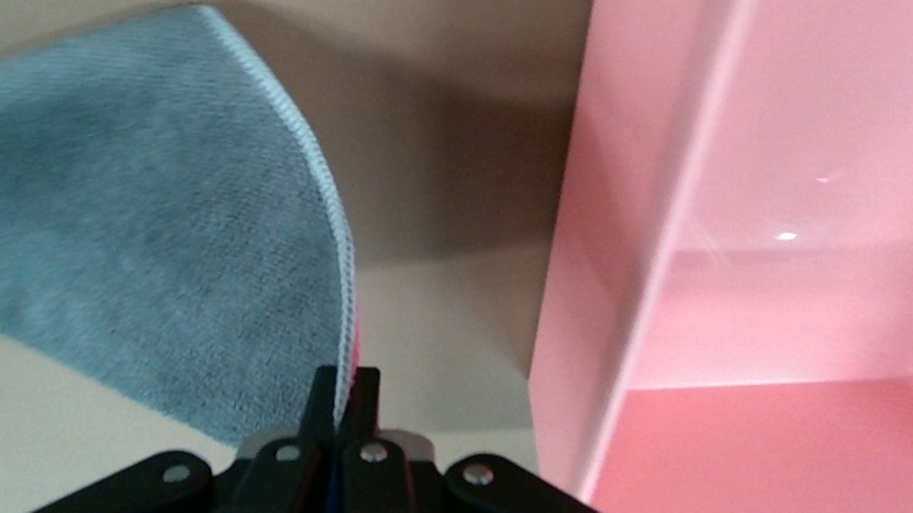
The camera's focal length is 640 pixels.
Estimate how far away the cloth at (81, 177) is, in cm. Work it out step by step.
Actual span ≈ 13.0 cm
Opposite edges: (42, 50), (152, 407)
Span in the image = √((152 − 42)² + (407 − 50)²) = 374 px
Distance from the camera = focal length × actual span / span in the image = 640 × 13.0 / 374 = 22.2 cm
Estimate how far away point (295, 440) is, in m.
0.121
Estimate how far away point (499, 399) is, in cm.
35.4
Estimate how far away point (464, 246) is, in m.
0.284
